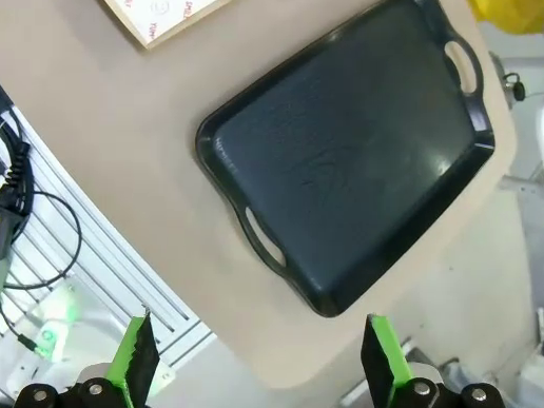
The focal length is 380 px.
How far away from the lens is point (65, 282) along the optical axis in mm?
480

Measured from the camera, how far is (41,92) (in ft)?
1.02

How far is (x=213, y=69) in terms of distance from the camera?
14.83 inches

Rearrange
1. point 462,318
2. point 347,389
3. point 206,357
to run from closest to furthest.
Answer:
point 206,357, point 347,389, point 462,318

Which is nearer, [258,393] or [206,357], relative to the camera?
[206,357]

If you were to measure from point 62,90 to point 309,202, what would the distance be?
0.961 ft

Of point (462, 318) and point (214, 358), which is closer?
point (214, 358)

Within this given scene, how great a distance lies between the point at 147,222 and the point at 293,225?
164 mm

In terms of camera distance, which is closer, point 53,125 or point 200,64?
point 53,125

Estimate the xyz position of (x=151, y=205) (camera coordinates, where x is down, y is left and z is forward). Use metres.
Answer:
(0.001, 0.123, 0.377)

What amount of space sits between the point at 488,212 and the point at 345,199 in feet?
6.14

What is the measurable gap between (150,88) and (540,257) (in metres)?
2.96

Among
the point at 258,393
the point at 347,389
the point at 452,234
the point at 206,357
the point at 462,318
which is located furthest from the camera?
the point at 462,318

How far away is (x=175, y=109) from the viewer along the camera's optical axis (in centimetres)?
37.0

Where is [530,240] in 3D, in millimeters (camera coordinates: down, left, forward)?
(235, -1797, 2222)

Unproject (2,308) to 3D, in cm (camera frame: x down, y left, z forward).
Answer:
(14.5, 38.0, 43.2)

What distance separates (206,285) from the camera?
1.368 ft

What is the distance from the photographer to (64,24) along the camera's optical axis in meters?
0.31

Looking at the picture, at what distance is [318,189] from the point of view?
17.39 inches

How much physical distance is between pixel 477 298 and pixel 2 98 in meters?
2.42

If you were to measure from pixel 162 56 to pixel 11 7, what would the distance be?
0.561 ft

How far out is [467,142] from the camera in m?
0.54

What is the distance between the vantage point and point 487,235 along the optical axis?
1.98 metres
